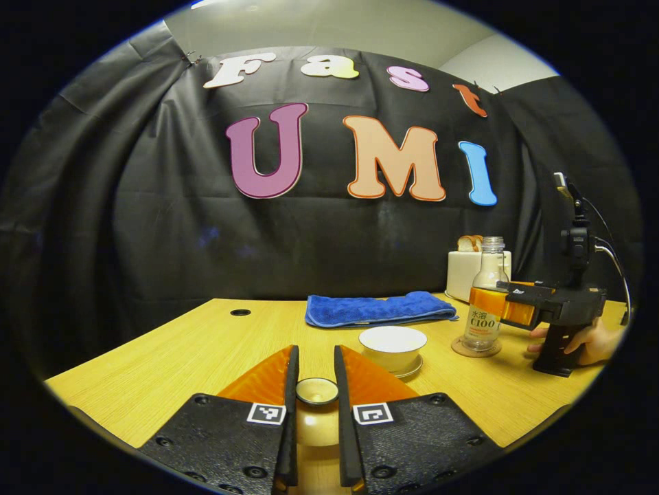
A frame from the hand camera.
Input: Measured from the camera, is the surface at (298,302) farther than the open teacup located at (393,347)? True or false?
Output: True
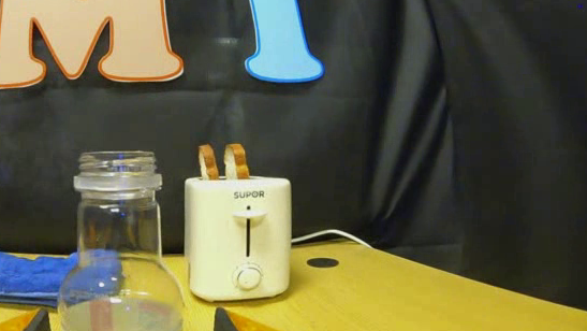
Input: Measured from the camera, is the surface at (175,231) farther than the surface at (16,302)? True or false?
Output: True
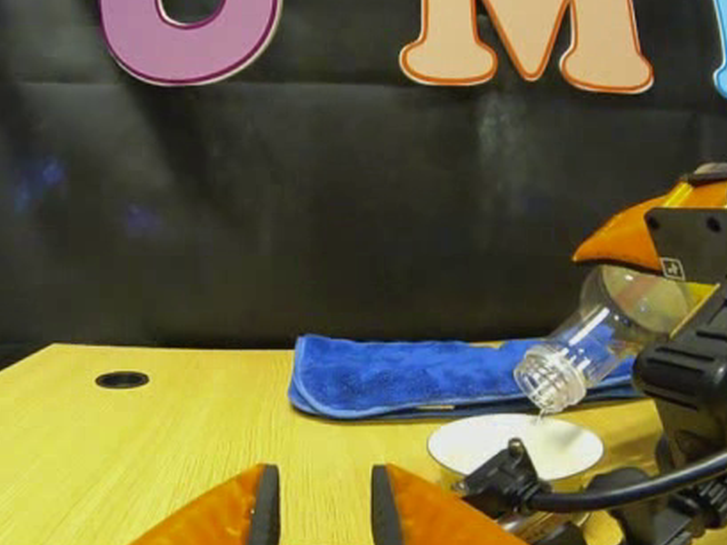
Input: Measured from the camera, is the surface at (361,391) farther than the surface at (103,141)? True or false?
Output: False
